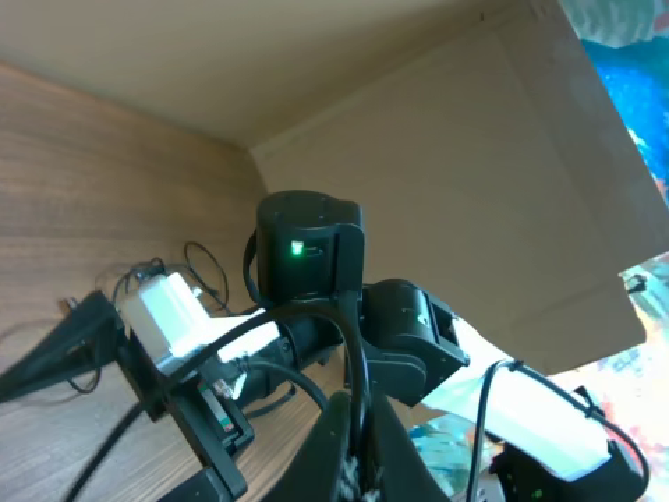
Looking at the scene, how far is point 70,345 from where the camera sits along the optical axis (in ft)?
0.839

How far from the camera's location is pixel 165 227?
0.708 m

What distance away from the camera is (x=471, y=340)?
0.331 metres

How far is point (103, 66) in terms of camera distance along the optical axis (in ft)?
2.135

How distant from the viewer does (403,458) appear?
0.064 metres

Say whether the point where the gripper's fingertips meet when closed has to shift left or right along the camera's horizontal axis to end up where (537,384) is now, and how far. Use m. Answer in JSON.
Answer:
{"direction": "right", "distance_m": 0.156}

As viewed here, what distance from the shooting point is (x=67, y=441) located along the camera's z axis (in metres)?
0.436

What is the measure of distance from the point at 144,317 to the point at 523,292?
35.68 inches

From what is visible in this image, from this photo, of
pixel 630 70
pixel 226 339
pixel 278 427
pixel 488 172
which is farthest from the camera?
pixel 630 70

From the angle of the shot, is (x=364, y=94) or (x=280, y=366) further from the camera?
(x=364, y=94)

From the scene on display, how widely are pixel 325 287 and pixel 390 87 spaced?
84.8cm

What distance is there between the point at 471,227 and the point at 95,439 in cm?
79.4

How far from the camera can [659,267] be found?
214.9cm

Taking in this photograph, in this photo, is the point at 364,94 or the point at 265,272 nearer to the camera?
the point at 265,272

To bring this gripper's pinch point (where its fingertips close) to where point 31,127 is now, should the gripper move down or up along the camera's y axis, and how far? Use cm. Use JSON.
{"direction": "up", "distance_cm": 18.1}

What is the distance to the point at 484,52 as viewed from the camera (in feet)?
3.157

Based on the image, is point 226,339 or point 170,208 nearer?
point 226,339

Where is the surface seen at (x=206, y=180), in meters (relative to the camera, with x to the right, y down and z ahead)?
(-0.243, -0.135, 0.884)

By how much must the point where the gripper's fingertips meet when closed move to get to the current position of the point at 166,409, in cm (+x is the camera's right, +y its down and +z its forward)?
(-9.9, 5.5, 16.3)

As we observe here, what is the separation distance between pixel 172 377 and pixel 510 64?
0.981 meters

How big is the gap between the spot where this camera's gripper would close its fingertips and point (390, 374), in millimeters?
205

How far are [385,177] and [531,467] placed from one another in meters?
0.736

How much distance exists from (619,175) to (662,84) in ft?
6.006

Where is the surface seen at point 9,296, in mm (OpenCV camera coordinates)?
(-309, 43, 447)

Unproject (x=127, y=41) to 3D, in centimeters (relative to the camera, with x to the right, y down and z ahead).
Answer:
(-27.8, -28.2, 62.3)

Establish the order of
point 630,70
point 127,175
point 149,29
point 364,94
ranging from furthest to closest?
point 630,70 → point 364,94 → point 127,175 → point 149,29

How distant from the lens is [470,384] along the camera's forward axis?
32.1 cm
